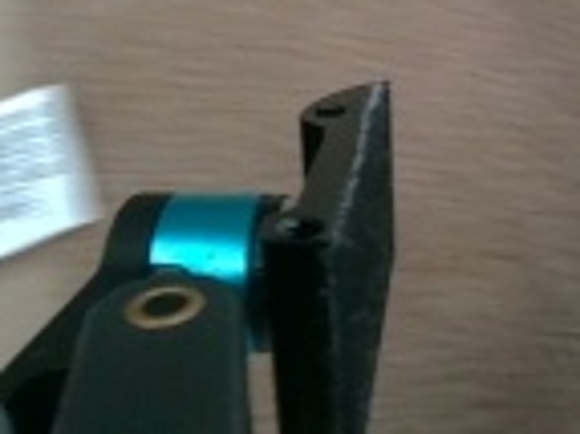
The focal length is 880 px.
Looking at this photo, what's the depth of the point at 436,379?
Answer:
14.5 centimetres
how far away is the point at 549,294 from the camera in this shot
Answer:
14.4 centimetres
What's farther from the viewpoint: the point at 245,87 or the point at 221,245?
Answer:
the point at 245,87
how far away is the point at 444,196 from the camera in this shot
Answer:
15.7 centimetres
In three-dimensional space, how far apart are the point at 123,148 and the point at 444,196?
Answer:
6.5 centimetres
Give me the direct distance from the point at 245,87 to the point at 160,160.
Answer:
2.2 centimetres
